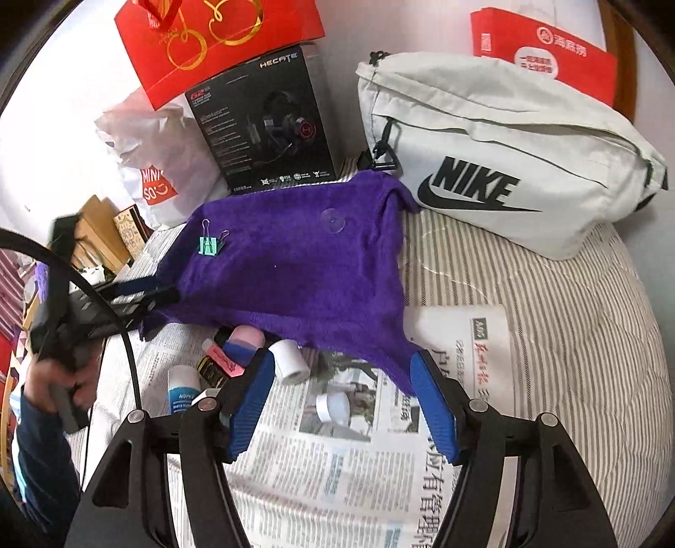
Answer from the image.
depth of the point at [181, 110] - 34.2 centimetres
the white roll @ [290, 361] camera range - 20.5 centimetres
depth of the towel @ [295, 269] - 29.3 centimetres
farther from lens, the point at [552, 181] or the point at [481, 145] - the point at [481, 145]
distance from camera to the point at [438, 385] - 8.5 centimetres
